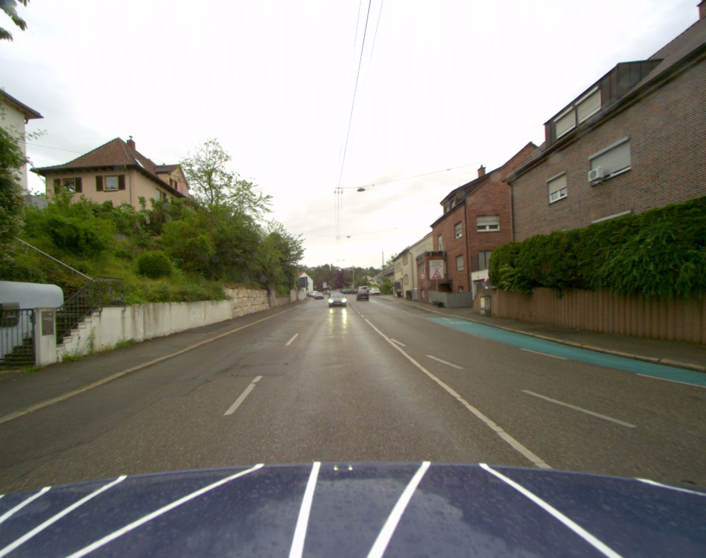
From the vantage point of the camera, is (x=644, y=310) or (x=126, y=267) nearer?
(x=644, y=310)

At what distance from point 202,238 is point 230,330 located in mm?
5323

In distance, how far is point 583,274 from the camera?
1244 centimetres

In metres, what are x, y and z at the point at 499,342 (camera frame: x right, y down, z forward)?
(5.06, 2.27, 11.94)

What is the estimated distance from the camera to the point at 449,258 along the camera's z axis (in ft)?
106

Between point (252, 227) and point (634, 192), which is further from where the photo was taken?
point (252, 227)

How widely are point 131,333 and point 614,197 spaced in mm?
19482

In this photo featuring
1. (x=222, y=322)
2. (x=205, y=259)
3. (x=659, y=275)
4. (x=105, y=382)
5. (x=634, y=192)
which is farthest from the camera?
(x=222, y=322)

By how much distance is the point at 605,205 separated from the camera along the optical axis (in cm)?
1524

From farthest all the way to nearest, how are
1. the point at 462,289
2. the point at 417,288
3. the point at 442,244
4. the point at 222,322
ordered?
the point at 417,288
the point at 442,244
the point at 462,289
the point at 222,322

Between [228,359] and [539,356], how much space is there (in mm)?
8646

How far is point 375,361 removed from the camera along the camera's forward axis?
8215 millimetres

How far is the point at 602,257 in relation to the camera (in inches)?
463

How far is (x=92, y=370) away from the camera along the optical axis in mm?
7274

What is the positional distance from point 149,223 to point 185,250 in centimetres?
470

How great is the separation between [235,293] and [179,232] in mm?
6462

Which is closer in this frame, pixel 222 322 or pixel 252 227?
pixel 222 322

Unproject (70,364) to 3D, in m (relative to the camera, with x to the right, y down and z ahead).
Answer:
(-7.51, 2.27, 7.67)

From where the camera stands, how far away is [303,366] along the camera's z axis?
7.72 meters

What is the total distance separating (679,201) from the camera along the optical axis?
1241 cm

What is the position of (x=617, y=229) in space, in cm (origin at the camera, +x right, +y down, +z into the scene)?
(822, -149, 1135)

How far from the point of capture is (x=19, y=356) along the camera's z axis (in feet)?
23.9

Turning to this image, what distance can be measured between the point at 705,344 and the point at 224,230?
76.5ft
